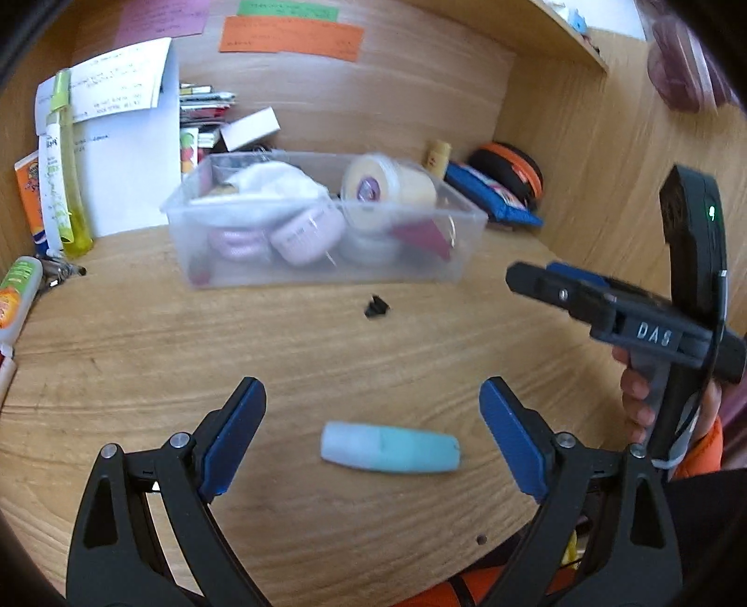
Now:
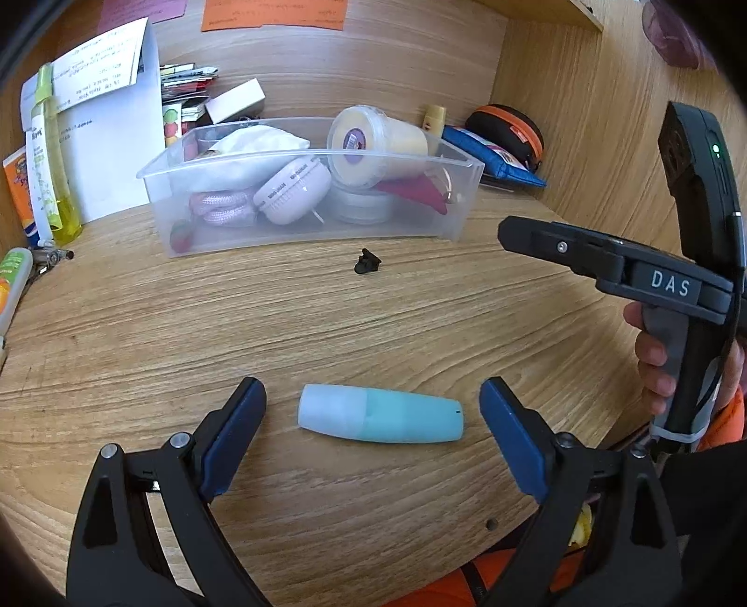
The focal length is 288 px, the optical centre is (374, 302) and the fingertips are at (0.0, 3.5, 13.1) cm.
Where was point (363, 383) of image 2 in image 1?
[375, 421]
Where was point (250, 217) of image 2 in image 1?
[266, 256]
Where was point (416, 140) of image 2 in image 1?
[425, 190]
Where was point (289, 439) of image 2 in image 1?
[311, 468]
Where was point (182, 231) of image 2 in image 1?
[200, 264]
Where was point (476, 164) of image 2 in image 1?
[480, 215]
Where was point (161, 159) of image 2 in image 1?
[181, 191]
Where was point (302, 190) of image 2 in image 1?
[319, 236]
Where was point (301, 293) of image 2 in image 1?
[317, 334]
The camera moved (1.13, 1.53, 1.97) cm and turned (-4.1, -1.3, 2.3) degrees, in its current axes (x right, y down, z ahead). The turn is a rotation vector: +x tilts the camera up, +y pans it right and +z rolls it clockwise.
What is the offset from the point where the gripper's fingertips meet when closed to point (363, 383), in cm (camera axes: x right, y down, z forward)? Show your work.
Match in image 1: (375, 421)
Lens distortion: small
With the camera's turn undone = (375, 421) rotated by (4.1, 1.3, -2.3) degrees = (386, 397)
Parallax in x = 386 - 363 = 23 px
Pixels from centre = 386 - 374 = 12 px
Depth = (focal length * move right - pixels from centre * move ahead) / parallax = (288 * 1.13 - 12 * 1.97) / 23 = (325.44 - 23.64) / 23 = 301.8 / 23 = 13.1 cm
Right of the camera = (x - centre x) * depth / focal length = (363 - 374) * 13.1 / 288 = -0.5 cm
Down from the camera = (y - centre y) * depth / focal length = (383 - 302) * 13.1 / 288 = 3.7 cm
Offset = (right, down, depth) - fingertips = (-0.5, 3.7, 13.1) - (0.0, 3.5, 13.1) = (-0.5, 0.2, 0.0) cm
If I closed now, would that point be between the fingertips? yes
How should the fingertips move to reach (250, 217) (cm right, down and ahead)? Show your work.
Match in image 1: (266, 256)
Lens distortion: too large to triangulate
Depth by eye: about 18.5 cm
Right of the camera: about -8.8 cm
Down from the camera: about -6.0 cm
Offset = (right, down, depth) - fingertips = (-8.8, -6.0, 18.5) - (0.0, 3.5, 13.1) = (-8.8, -9.5, 5.4) cm
If I closed now, would that point be between the fingertips? no
